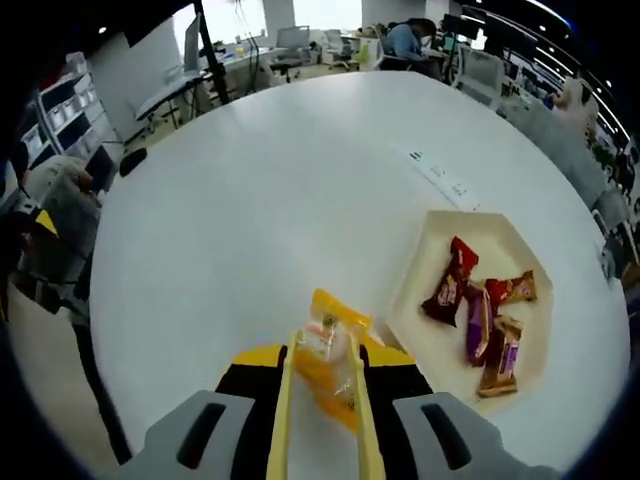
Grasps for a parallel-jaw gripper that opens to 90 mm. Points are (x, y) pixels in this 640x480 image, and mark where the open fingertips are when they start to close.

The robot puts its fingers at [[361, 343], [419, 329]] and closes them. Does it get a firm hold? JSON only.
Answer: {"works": true}

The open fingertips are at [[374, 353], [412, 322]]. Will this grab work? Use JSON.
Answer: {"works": true}

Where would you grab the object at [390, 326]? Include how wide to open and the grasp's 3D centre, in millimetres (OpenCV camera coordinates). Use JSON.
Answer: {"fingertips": [[374, 335], [409, 332]], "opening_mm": 29, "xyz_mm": [55, 70, 152]}

